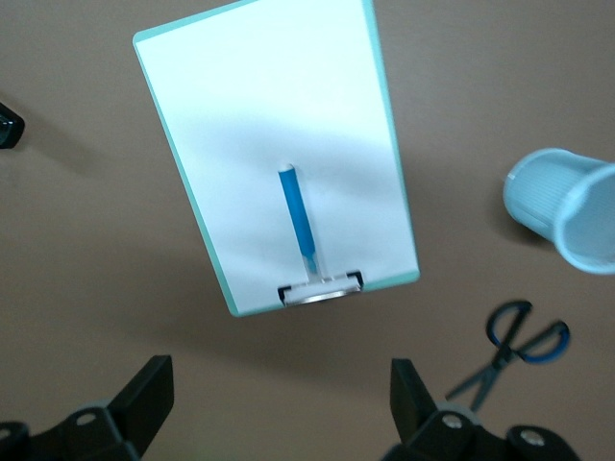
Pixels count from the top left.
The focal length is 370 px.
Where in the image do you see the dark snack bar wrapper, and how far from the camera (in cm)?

This photo doesn't show any dark snack bar wrapper.

Does this frame include the scissors?

yes

depth of the spot at pixel (310, 286)

roughly 41.8 centimeters

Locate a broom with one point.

I can't see the broom here.

